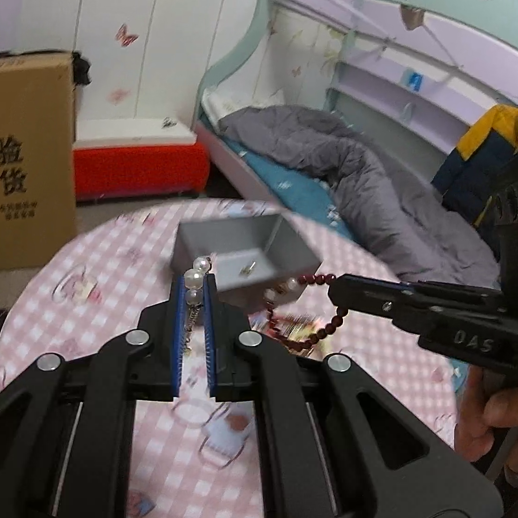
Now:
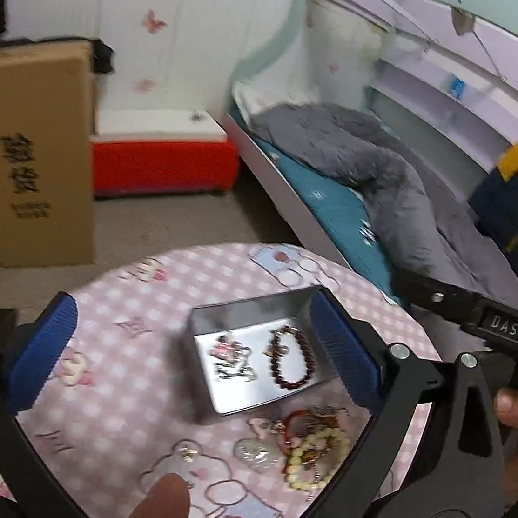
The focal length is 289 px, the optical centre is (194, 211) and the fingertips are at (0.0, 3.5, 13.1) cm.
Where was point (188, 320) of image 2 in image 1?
[177, 241]
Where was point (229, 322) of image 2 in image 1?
[211, 244]
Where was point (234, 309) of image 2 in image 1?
[215, 228]
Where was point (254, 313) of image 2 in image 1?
[232, 237]
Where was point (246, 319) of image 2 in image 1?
[225, 242]
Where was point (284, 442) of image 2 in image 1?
[273, 333]
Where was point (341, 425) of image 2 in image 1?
[320, 328]
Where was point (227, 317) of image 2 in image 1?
[210, 239]
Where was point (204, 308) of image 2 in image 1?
[191, 225]
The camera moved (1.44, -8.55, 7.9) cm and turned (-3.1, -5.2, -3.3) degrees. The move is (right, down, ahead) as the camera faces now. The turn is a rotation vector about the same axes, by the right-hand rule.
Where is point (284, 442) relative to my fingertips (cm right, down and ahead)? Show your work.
In image 1: (273, 333)
Lens distortion: too large to triangulate
Depth ≈ 19.3 cm
Right of the camera ≈ 8.3 cm
Down from the camera ≈ 21.4 cm
Offset = (right, down, depth) − fingertips = (8.3, 21.4, 19.3) − (0.0, 3.5, 13.1) = (8.3, 17.9, 6.2) cm
Would closing now pinch that exact spot? no
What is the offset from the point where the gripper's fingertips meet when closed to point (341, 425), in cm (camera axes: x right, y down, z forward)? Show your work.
In image 1: (320, 328)
Lens distortion: too large to triangulate
Depth ≈ 20.0 cm
Right of the camera ≈ 14.7 cm
Down from the camera ≈ 21.4 cm
Offset = (right, down, depth) − fingertips = (14.7, 21.4, 20.0) − (0.0, 3.5, 13.1) = (14.7, 17.9, 6.9) cm
Would closing now pinch that exact spot? no
